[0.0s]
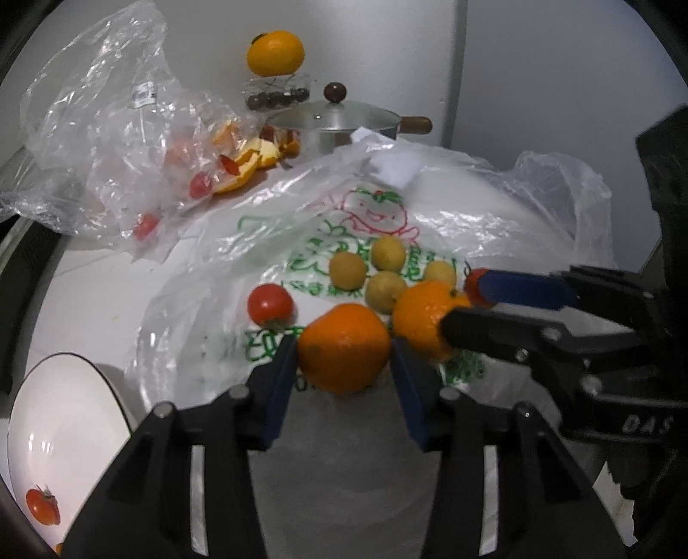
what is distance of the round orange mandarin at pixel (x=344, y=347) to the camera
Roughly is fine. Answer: 0.11 m.
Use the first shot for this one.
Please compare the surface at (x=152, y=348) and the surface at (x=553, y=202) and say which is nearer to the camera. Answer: The surface at (x=152, y=348).
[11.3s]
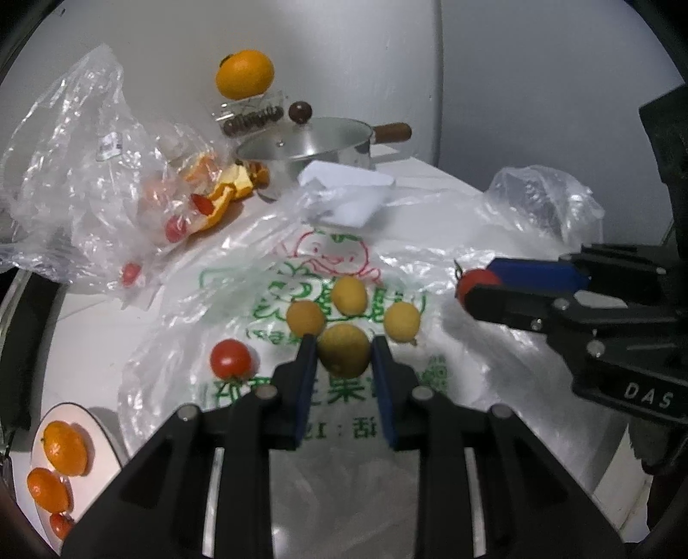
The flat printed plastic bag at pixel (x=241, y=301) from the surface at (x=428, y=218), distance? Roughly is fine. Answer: 0.14 m.
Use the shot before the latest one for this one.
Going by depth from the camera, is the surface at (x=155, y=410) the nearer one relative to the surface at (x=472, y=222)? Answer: Yes.
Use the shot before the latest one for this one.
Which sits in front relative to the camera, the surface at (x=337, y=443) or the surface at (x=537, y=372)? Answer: The surface at (x=537, y=372).
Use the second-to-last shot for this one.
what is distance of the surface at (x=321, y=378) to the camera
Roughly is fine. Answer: 0.11 m.
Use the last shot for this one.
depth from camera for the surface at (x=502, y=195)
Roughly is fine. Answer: 0.15 m.
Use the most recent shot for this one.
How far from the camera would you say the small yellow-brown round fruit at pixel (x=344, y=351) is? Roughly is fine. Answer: 0.11 m.
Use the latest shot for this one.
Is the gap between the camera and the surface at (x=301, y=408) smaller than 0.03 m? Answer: No.
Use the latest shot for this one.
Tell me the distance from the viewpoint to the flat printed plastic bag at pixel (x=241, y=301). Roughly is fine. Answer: 0.18 m.
